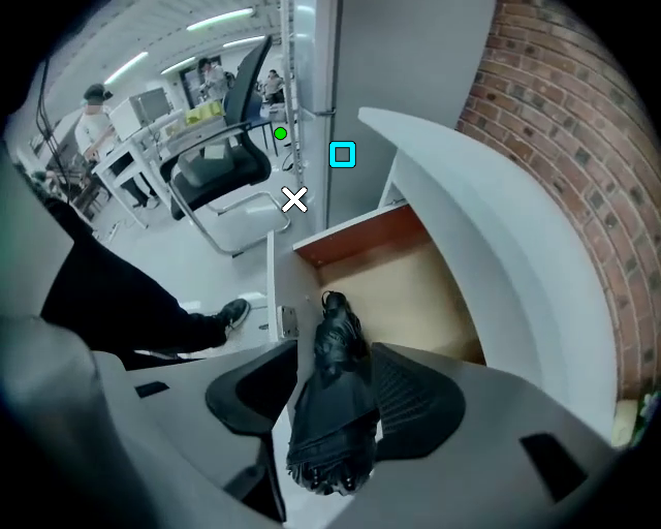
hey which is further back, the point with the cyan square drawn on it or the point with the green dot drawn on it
the point with the green dot drawn on it
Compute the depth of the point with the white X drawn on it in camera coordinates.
1.118 meters
